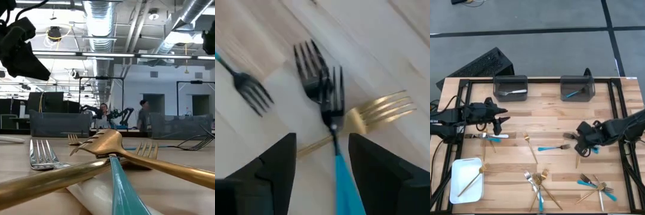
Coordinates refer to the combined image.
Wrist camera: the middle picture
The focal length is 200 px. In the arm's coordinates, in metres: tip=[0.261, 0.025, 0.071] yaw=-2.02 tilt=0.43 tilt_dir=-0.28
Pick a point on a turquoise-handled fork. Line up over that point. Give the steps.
Turquoise-handled fork: pixel (333, 128)
Where the gripper would land: (321, 132)
Error right in the picture ≈ 0.010 m
Error up in the picture ≈ 0.004 m
Picture right, in the arm's axes = (cos(yaw), sin(yaw)) = (cos(-2.02), sin(-2.02)) = (-0.434, -0.901)
Picture up, in the arm's axes = (-sin(yaw), cos(yaw)) = (0.901, -0.434)
Move = error right * picture right + error up * picture up = 0.010 * (-0.434, -0.901) + 0.004 * (0.901, -0.434) = (-0.001, -0.011) m
Goal = tip + move = (0.261, 0.025) + (-0.001, -0.011) = (0.260, 0.014) m
Length of the move = sqrt((-0.001)^2 + (-0.011)^2) = 0.011 m
Already lined up (within 0.02 m)? 0.011 < 0.02, so yes
